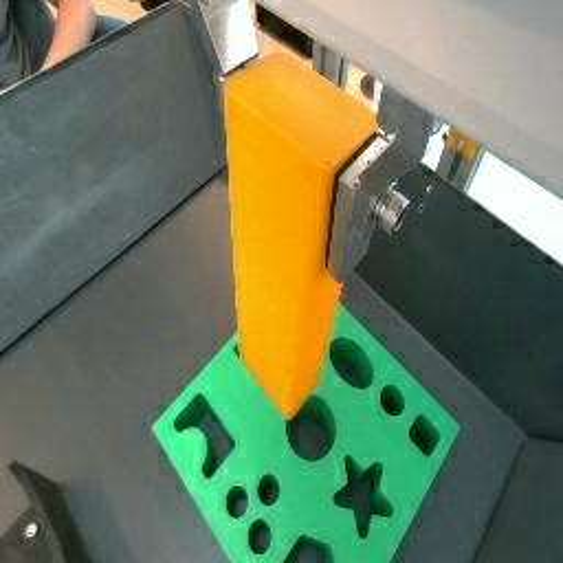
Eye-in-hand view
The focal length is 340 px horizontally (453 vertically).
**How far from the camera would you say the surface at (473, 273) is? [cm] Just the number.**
38.1

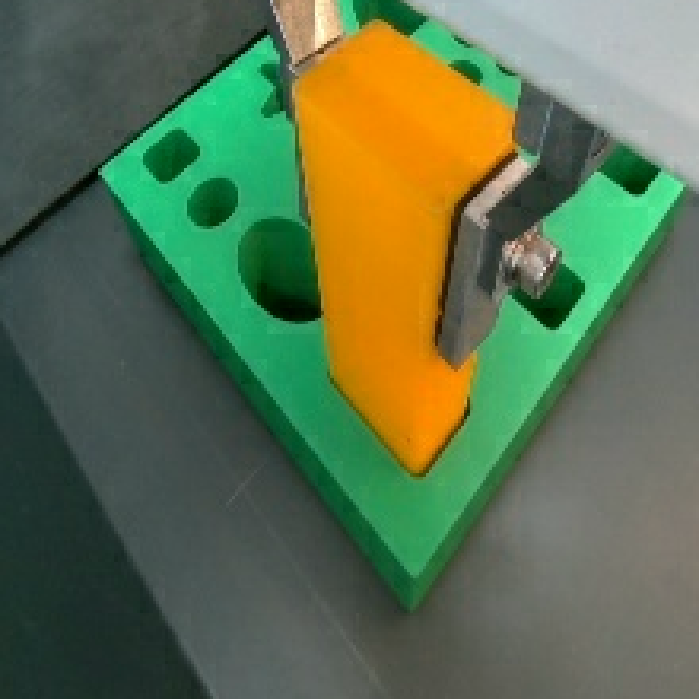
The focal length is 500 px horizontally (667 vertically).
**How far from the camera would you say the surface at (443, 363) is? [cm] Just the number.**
15.4

